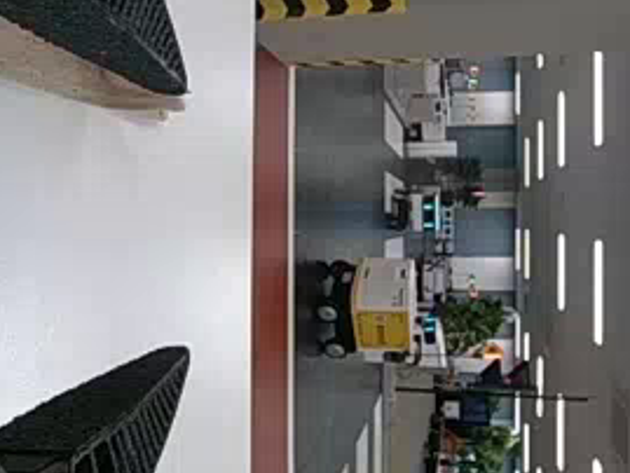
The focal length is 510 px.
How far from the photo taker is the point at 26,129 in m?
0.313

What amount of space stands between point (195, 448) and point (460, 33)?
2.343 m

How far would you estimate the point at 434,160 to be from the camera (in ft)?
25.788

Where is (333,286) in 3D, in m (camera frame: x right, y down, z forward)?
(0.157, 0.385, 3.953)

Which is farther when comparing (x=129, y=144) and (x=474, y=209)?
(x=474, y=209)

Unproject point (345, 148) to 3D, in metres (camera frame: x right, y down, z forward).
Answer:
(0.281, -0.783, 4.514)

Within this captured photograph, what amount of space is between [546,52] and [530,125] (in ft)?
17.412

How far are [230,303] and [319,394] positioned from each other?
3417 millimetres

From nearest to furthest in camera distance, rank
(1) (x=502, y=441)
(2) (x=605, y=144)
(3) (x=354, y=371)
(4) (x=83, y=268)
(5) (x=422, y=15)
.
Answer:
(4) (x=83, y=268)
(5) (x=422, y=15)
(3) (x=354, y=371)
(2) (x=605, y=144)
(1) (x=502, y=441)

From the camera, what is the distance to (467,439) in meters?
8.901

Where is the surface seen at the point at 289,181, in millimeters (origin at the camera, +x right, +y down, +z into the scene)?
(-148, -342, 3191)

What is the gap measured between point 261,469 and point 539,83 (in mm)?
6801

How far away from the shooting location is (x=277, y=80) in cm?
300.9

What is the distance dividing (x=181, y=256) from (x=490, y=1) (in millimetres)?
2014

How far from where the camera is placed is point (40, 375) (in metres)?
0.329

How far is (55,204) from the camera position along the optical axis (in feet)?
1.097

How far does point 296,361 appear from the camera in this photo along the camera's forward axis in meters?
3.319

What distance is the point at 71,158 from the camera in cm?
34.5

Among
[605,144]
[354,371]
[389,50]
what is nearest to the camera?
[389,50]

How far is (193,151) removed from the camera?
485 mm

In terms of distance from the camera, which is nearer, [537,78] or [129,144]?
[129,144]

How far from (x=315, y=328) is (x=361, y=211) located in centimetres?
182.1

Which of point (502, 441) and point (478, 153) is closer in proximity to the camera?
point (478, 153)
